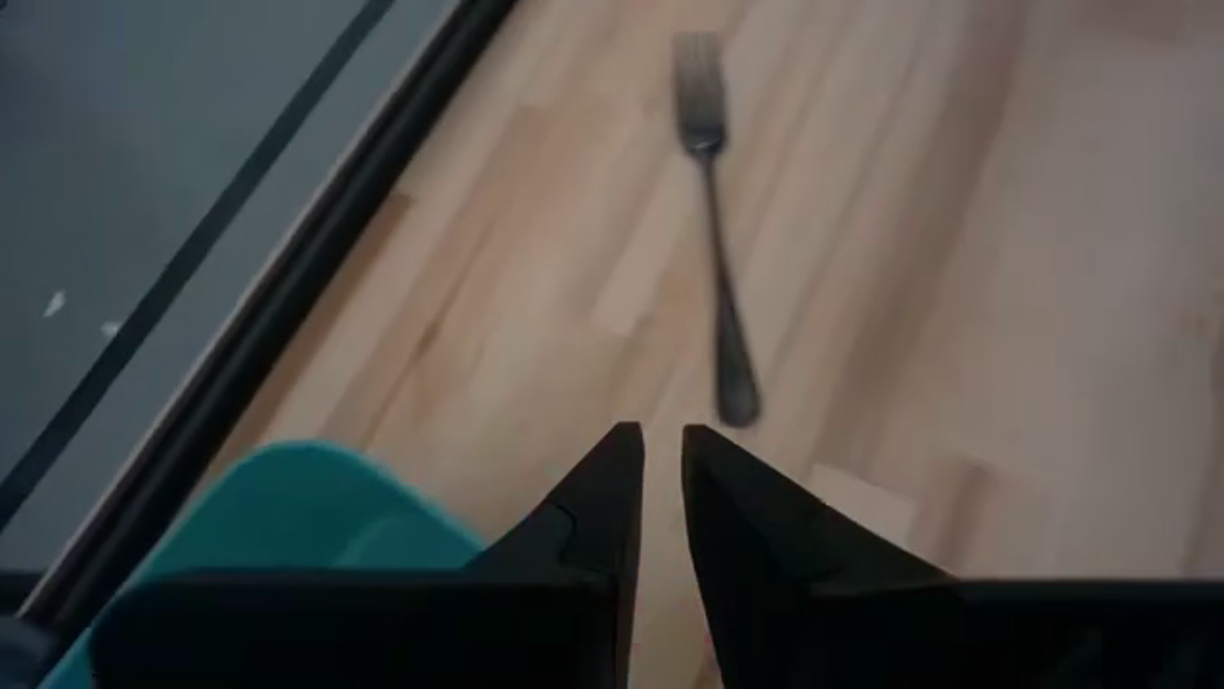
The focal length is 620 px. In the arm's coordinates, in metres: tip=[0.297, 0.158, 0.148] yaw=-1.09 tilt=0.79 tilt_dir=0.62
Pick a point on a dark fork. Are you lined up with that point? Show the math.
Dark fork: pixel (699, 67)
Spot straight below the gripper: (697, 558)
Error right in the picture ≈ 0.016 m
Error up in the picture ≈ 0.252 m
Picture right, in the arm's axes = (cos(yaw), sin(yaw)) = (cos(-1.09), sin(-1.09)) = (0.462, -0.887)
Picture up, in the arm's axes = (-sin(yaw), cos(yaw)) = (0.887, 0.462)
Move = error right × picture right + error up × picture up = 0.016 × (0.462, -0.887) + 0.252 × (0.887, 0.462) = (0.231, 0.102) m
Goal = tip + move = (0.297, 0.158) + (0.231, 0.102) = (0.528, 0.260) m
Length of the move = √(0.231² + 0.102²) = 0.253 m
Lined up (within 0.02 m)? 0.253 ≥ 0.02, so no
